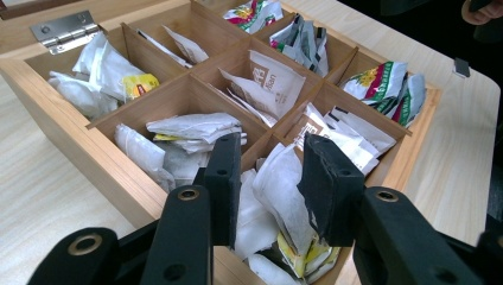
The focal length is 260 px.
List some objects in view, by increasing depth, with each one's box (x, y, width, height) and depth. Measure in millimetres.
1. wooden compartment box: [0, 0, 440, 284]; 127 mm
2. white tea bag packet: [253, 144, 61, 111]; 130 mm
3. white tea bag packet: [234, 169, 45, 91]; 130 mm
4. white tea bag packet: [115, 124, 61, 68]; 131 mm
5. white tea bag packet: [146, 113, 96, 31]; 136 mm
6. white tea bag packet: [154, 141, 56, 47]; 148 mm
7. white tea bag packet: [47, 71, 70, 50]; 148 mm
8. white tea bag packet: [72, 31, 36, 45]; 156 mm
9. white tea bag packet: [89, 42, 56, 60]; 164 mm
10. yellow tea bag packet: [122, 74, 37, 26]; 169 mm
11. white tea bag packet: [330, 107, 66, 49]; 186 mm
12. white tea bag packet: [219, 69, 61, 51]; 193 mm
13. white tea bag packet: [387, 74, 39, 53]; 200 mm
14. white tea bag packet: [249, 50, 57, 69]; 205 mm
15. white tea bag packet: [163, 25, 46, 39]; 205 mm
16. white tea bag packet: [228, 89, 50, 38]; 207 mm
17. white tea bag packet: [343, 61, 64, 43]; 207 mm

